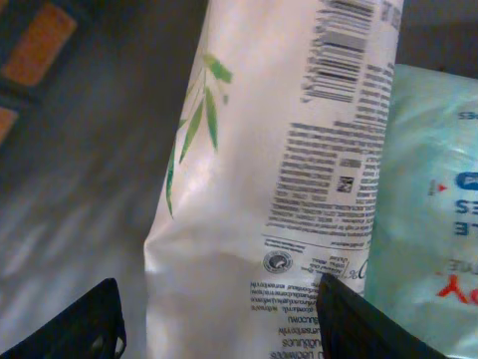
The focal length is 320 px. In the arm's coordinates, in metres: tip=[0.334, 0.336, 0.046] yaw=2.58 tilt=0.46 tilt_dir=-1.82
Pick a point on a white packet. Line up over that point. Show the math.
White packet: pixel (290, 188)
Spot straight below the gripper: (218, 295)
Error right in the picture ≈ 0.020 m
Error up in the picture ≈ 0.032 m
Picture right, in the arm's axes = (cos(yaw), sin(yaw)) = (cos(2.58), sin(2.58)) = (-0.846, 0.533)
Picture up, in the arm's axes = (-sin(yaw), cos(yaw)) = (-0.533, -0.846)
Move = error right × picture right + error up × picture up = 0.020 × (-0.846, 0.533) + 0.032 × (-0.533, -0.846) = (-0.034, -0.016) m
New position = tip + move = (0.334, 0.336) + (-0.034, -0.016) = (0.300, 0.320) m
Distance to move = √((-0.034)² + (-0.016)²) = 0.038 m
Lined up before the move (within 0.02 m)? 0.038 ≥ 0.02, so no
